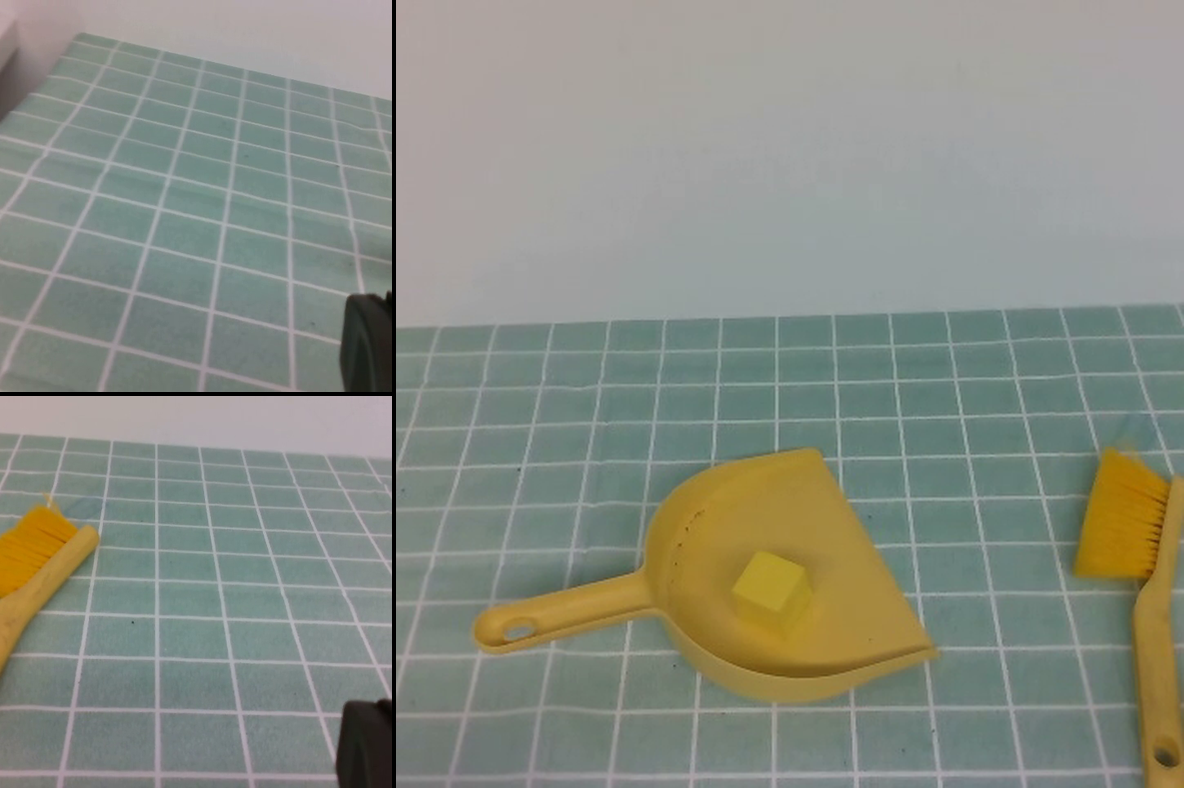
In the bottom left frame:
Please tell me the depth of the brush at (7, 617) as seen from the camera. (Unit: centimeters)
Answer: 29.7 cm
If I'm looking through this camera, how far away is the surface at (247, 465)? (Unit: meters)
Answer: 0.525 m
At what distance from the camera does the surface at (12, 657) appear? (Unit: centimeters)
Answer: 29.7 cm
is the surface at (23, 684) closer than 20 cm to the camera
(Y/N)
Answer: N
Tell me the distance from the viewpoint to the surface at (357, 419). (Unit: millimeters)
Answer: 543 mm
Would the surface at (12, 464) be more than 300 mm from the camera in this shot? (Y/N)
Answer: Y
